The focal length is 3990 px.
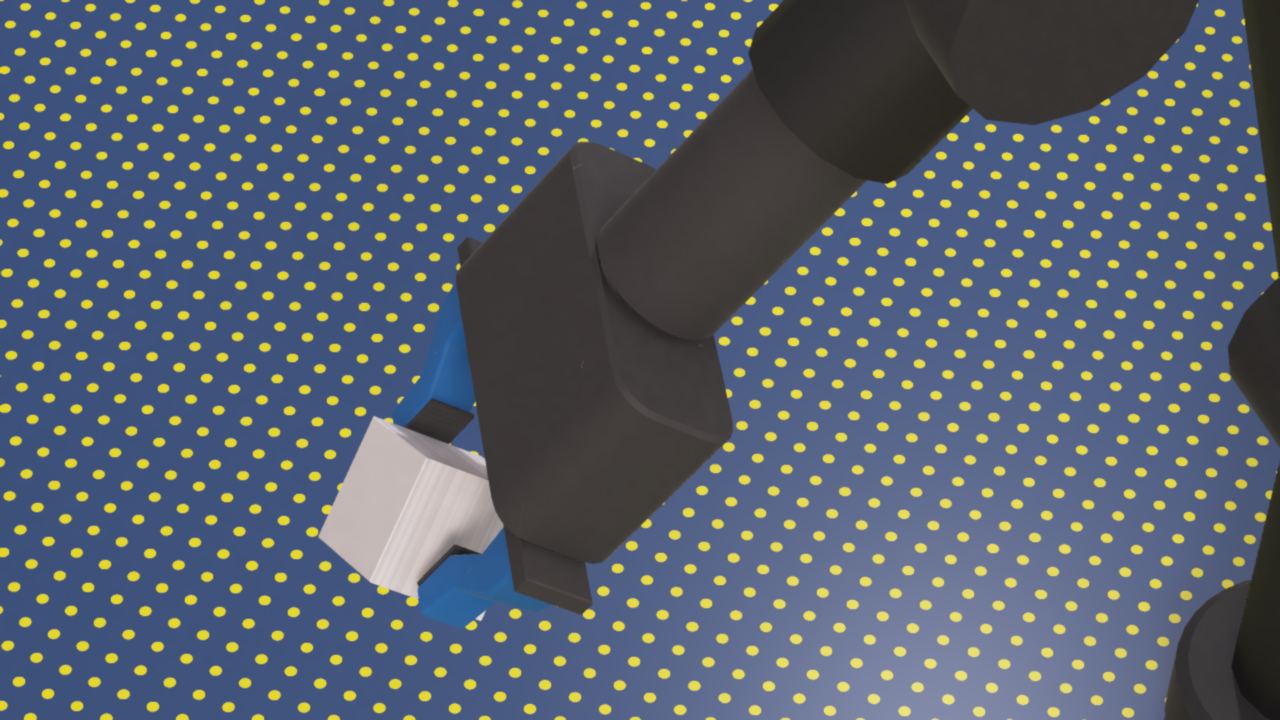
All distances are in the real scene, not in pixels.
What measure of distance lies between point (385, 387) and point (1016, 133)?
0.280m

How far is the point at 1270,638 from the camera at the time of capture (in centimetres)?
132.0

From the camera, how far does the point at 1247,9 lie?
109.2cm

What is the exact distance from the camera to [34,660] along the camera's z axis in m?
1.387

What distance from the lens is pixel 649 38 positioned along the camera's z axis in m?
1.604

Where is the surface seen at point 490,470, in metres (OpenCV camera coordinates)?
(-0.039, 0.029, 1.044)

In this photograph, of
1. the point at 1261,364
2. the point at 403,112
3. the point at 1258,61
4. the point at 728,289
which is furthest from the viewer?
the point at 403,112

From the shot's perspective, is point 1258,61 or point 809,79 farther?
point 1258,61

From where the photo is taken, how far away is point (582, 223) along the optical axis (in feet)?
3.436

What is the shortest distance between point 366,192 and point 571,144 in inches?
3.30

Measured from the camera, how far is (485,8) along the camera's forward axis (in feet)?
5.289

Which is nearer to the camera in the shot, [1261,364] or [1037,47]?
[1037,47]

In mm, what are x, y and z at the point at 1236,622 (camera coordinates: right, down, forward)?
(205, 90, 1372)

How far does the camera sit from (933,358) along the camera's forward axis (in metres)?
1.495

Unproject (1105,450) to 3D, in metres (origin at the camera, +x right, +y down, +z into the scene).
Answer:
(0.171, 0.033, 1.467)

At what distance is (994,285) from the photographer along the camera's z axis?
1.520m

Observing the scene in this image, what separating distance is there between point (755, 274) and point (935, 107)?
7.3 centimetres

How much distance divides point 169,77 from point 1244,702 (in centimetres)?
50.7

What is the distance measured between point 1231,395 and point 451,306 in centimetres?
46.6

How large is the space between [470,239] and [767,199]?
0.444 feet

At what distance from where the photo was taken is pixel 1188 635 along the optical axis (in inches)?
53.90

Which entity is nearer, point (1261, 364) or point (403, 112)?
point (1261, 364)

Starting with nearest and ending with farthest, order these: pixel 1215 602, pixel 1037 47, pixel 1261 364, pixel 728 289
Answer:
pixel 1037 47
pixel 728 289
pixel 1261 364
pixel 1215 602
